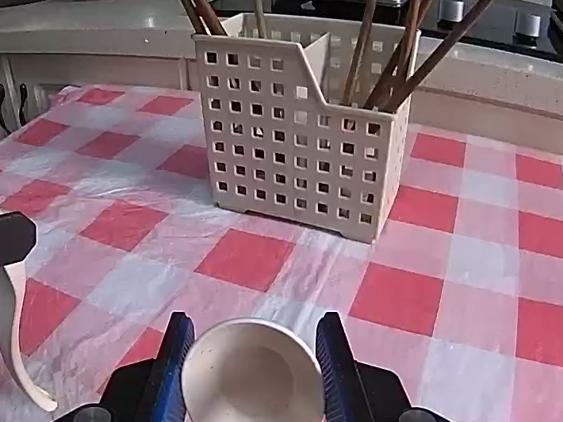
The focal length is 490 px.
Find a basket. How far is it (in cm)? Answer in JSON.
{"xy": [297, 156], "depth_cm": 34.9}
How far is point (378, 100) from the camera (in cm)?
36.6
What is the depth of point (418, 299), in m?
0.31
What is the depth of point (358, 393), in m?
0.09
